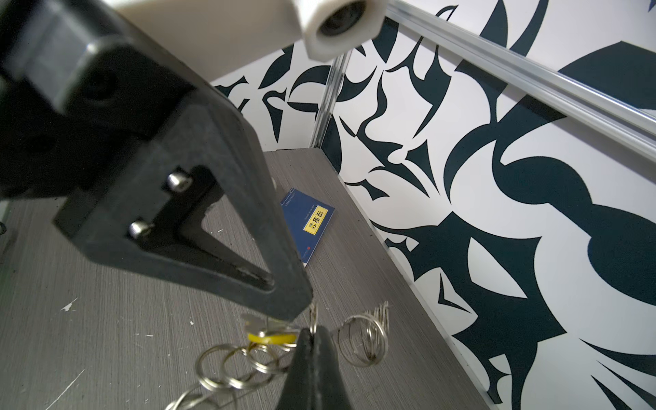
Measured from the camera, the point at (124, 202) is 74 mm away.
A string stretched from the point at (463, 209) to the point at (170, 327) would measure 557 mm.
The depth of the point at (463, 209) is 451 mm.
